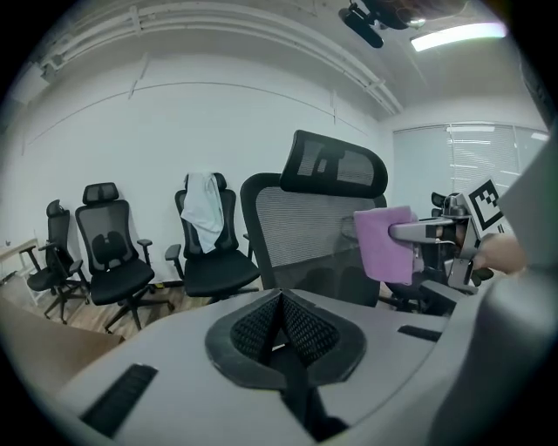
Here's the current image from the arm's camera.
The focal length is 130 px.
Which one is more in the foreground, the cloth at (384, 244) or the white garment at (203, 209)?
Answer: cloth
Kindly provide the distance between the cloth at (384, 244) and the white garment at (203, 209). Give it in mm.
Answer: 1111
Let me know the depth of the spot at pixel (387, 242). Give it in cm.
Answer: 19.4
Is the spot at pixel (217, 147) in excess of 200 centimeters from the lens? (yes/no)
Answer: no
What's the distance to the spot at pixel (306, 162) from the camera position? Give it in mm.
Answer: 302
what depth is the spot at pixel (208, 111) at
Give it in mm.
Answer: 901
